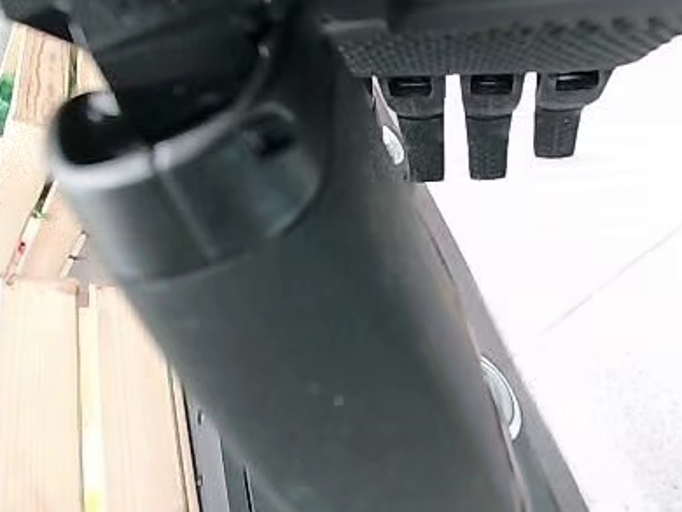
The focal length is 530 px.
[INFO] sensor-to-surface at [70, 364] distance: 495 millimetres.
[INFO] camera range gap the surface at [476, 264] over the surface at [672, 355]: 249 millimetres.
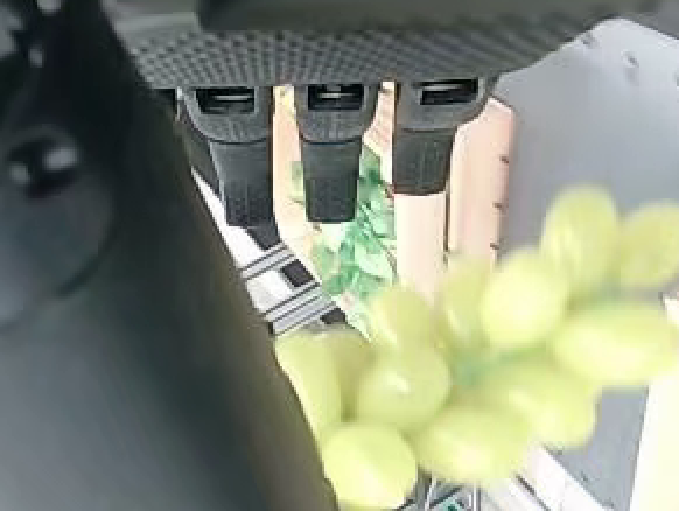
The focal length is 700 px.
[INFO] sensor-to-surface at [192, 472] distance: 62 millimetres.
[INFO] camera range gap the surface at [451, 75] over the surface at [75, 148]: 40 millimetres.
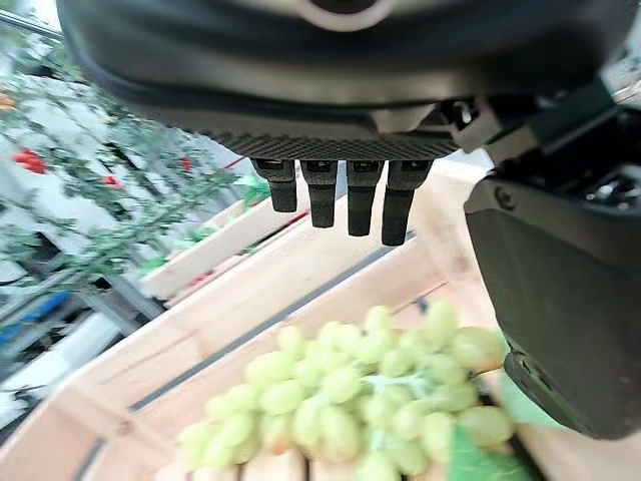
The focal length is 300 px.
[INFO] sensor-to-surface at [546, 387] distance: 83 millimetres.
[INFO] camera range gap the surface at [333, 449] over the surface at [623, 412]: 129 millimetres.
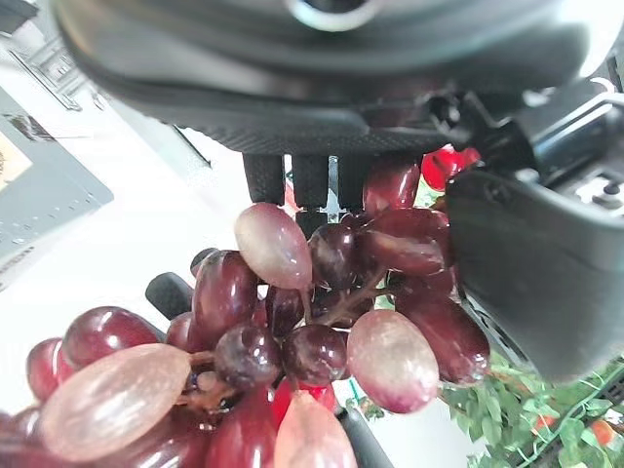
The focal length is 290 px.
[INFO] sensor-to-surface at [97, 71] distance: 47 millimetres.
[INFO] camera range gap the surface at [274, 184] over the surface at [189, 395]: 48 millimetres.
